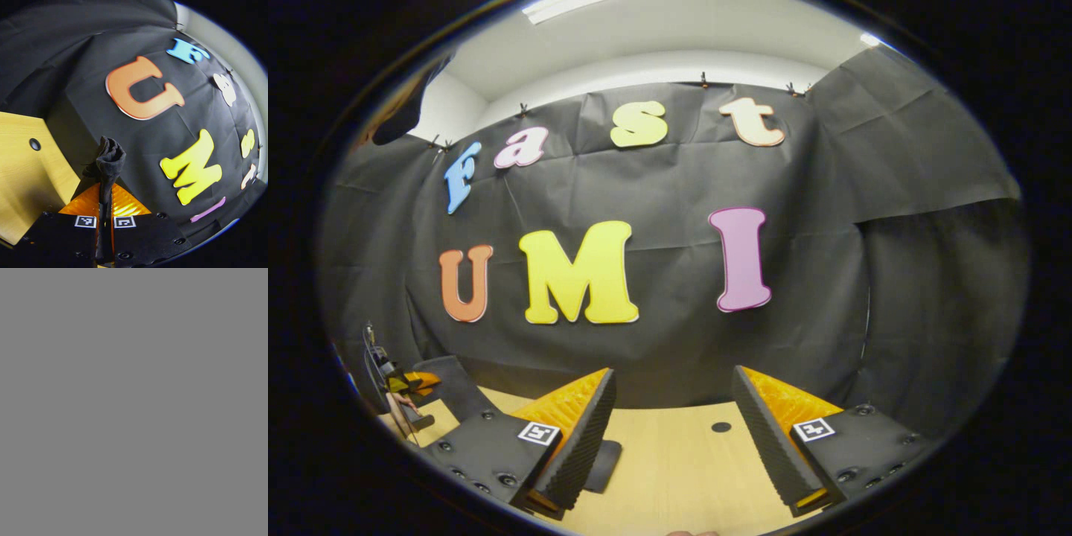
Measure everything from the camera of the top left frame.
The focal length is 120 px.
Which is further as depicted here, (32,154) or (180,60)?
(180,60)

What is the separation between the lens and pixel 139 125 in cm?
44.4

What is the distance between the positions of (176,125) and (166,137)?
0.07m

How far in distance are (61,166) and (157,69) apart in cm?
64.6

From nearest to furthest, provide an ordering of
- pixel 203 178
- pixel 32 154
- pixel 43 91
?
1. pixel 32 154
2. pixel 43 91
3. pixel 203 178

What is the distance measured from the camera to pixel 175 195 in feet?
1.51

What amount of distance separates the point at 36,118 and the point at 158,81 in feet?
1.88

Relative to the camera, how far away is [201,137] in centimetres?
48.0

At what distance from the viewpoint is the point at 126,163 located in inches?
16.87

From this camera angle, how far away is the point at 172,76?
0.50 m

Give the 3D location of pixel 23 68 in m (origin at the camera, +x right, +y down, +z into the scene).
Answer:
(-0.464, -0.353, 0.273)

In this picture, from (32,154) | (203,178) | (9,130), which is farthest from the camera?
(203,178)

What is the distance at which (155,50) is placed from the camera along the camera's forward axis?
514mm

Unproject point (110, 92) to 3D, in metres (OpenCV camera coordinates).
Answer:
(-0.085, -0.185, 0.438)

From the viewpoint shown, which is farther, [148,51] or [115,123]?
[148,51]

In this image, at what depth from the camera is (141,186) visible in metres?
0.43

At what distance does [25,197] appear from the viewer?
14.3 centimetres

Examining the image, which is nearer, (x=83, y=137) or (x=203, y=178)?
(x=83, y=137)

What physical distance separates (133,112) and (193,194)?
53.4cm

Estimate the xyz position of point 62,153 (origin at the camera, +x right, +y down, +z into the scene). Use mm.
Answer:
(-302, 99, 437)

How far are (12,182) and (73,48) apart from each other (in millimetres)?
652

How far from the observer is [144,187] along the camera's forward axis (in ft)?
1.43

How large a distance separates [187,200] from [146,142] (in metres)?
0.41
